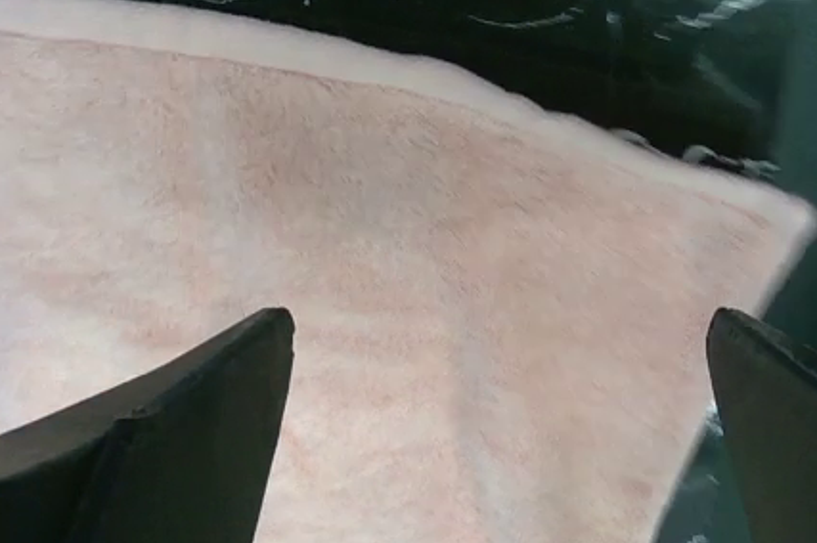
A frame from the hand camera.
Input: the towel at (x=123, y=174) less than 0.065 m from the end effector fingertips
A. Yes
B. No
Output: B. No
